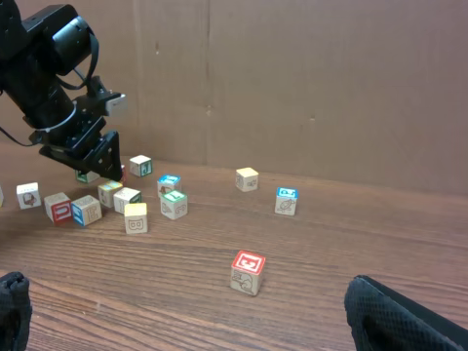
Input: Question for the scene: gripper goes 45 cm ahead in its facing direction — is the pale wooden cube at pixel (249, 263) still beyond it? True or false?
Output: False.
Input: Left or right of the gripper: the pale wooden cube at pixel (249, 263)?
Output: right
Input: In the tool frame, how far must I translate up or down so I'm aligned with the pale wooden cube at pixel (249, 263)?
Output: 15.4 cm down.
